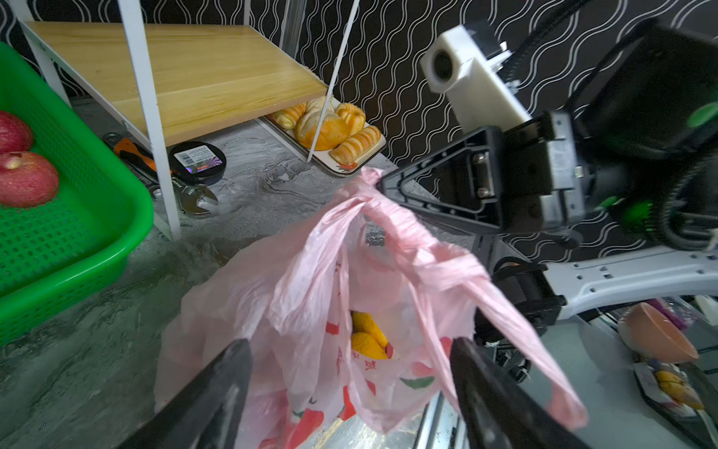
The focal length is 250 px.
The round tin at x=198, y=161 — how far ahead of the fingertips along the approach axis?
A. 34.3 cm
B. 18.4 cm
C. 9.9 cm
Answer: A
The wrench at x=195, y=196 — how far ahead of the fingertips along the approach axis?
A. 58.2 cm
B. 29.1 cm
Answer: B
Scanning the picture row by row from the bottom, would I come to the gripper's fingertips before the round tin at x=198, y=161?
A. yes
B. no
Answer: A
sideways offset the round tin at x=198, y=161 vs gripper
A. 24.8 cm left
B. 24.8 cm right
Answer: A
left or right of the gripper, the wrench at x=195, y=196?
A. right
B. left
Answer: B
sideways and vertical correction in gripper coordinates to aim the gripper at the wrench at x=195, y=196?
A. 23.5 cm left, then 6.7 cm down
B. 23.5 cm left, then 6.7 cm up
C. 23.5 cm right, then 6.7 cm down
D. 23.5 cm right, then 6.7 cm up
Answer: A
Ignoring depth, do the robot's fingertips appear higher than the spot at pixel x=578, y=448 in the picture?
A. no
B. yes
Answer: B
